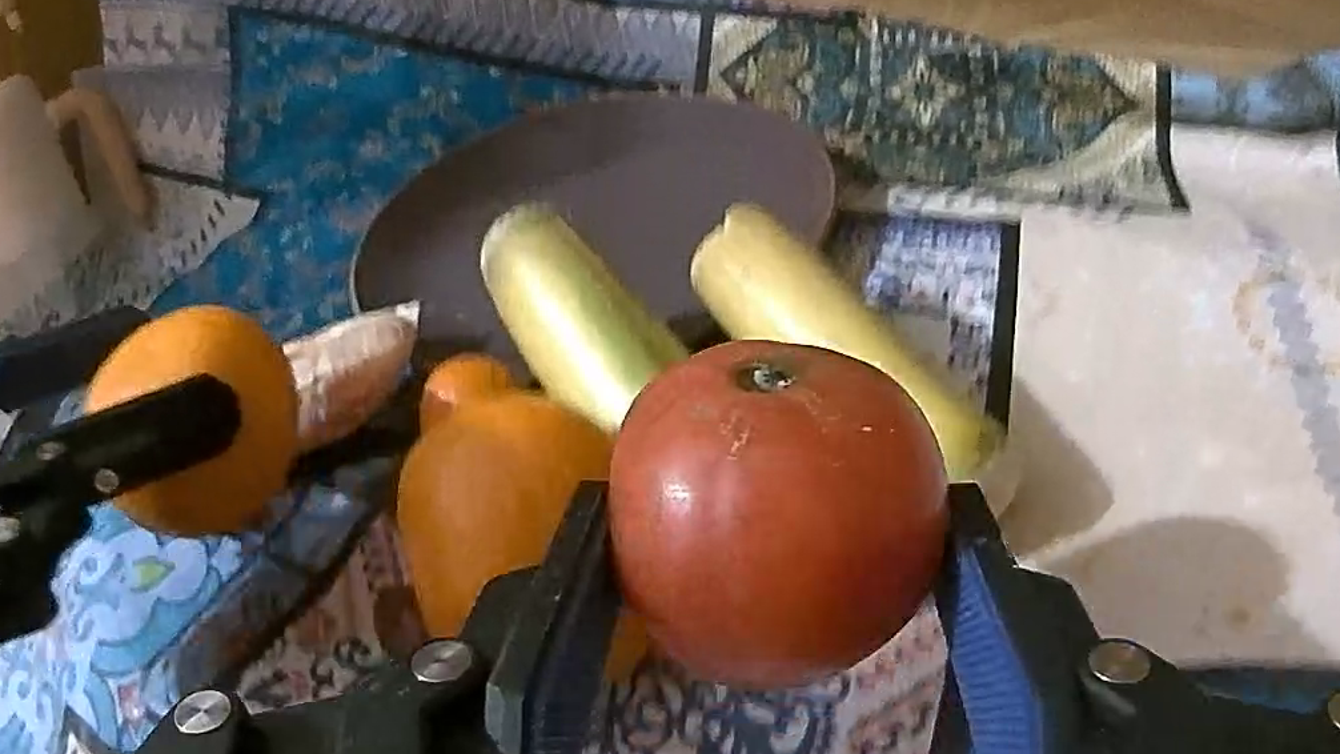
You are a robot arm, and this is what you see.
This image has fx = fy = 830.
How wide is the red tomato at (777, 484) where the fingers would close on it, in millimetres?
42mm
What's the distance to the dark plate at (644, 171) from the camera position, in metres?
0.363m
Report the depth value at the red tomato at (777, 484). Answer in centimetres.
9.2cm
